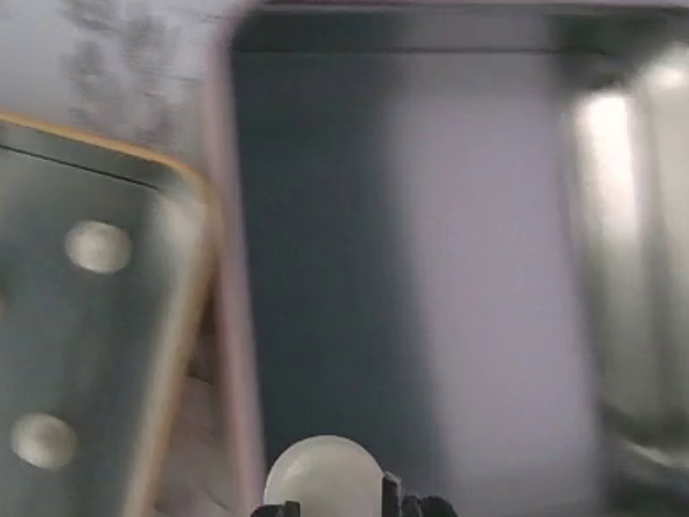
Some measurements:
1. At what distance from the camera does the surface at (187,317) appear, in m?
~0.208 meters
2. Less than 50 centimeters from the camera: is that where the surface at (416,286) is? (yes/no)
yes
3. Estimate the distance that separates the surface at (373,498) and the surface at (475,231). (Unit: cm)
~21.0 centimeters
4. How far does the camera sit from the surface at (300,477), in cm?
~9.9 centimeters
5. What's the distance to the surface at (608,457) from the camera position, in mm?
~307 millimeters
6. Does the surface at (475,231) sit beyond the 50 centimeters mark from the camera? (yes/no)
no
